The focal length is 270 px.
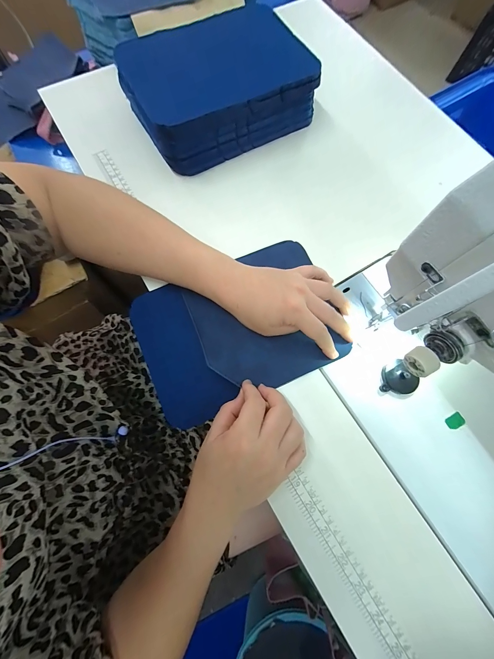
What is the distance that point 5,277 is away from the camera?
26.2 centimetres

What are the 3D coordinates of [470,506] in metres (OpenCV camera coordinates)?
(0.222, 0.176, 0.264)

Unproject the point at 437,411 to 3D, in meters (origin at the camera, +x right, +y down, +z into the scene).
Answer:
(0.208, 0.089, 0.290)

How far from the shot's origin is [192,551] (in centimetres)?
23.5

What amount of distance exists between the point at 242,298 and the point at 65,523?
299mm

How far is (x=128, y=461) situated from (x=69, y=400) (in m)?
0.108

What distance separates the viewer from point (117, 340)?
46.0 centimetres

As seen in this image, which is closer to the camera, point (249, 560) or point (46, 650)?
point (46, 650)

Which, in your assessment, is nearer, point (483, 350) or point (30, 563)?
point (483, 350)

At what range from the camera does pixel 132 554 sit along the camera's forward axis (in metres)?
0.336

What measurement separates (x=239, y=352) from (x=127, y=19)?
56.3 centimetres

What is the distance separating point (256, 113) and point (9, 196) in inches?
11.42

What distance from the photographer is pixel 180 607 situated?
24.2 centimetres

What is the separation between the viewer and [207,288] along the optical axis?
26.6 centimetres

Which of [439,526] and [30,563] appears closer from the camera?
[30,563]

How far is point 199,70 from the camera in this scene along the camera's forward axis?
428 millimetres

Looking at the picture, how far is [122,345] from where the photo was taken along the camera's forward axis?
45.8 centimetres

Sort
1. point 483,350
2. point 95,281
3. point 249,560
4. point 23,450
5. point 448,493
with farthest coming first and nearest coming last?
point 249,560, point 95,281, point 448,493, point 23,450, point 483,350

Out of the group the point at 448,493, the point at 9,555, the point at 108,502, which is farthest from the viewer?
the point at 108,502

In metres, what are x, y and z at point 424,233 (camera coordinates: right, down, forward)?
(0.107, -0.058, 0.161)

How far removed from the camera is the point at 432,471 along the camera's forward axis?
27.5 centimetres

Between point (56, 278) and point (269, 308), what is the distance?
55.0 cm

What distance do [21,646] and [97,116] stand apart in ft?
2.056
